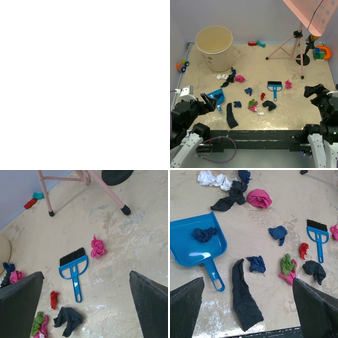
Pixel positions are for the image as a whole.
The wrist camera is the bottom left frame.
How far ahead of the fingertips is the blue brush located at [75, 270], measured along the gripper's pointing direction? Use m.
0.201 m ahead.

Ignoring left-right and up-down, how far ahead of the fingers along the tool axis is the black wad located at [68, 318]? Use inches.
About 2.7 in, forward only.

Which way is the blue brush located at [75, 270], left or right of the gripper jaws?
I'm going with left.

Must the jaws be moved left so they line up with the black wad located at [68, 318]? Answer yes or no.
Yes.

